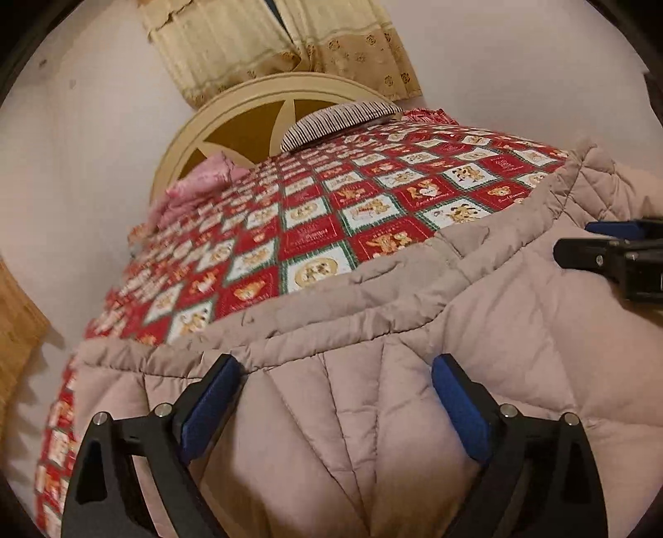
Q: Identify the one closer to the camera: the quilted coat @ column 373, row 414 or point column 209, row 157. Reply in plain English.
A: The quilted coat @ column 373, row 414, it seems.
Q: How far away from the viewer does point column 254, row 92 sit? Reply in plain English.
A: Looks like 102.9 cm.
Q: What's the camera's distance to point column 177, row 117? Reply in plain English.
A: Estimated at 102.5 cm.
